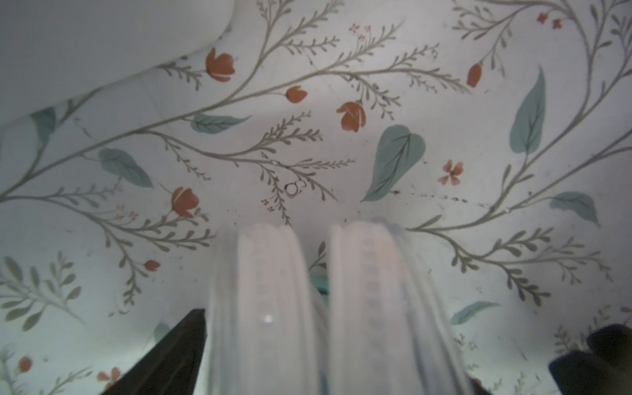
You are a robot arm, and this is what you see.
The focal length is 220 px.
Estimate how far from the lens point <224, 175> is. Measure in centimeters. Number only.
9.4
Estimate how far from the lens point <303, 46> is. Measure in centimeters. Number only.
8.8
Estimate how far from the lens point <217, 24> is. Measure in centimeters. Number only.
8.5
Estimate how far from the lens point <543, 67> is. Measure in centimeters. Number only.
9.0
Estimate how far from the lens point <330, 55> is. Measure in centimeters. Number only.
8.9
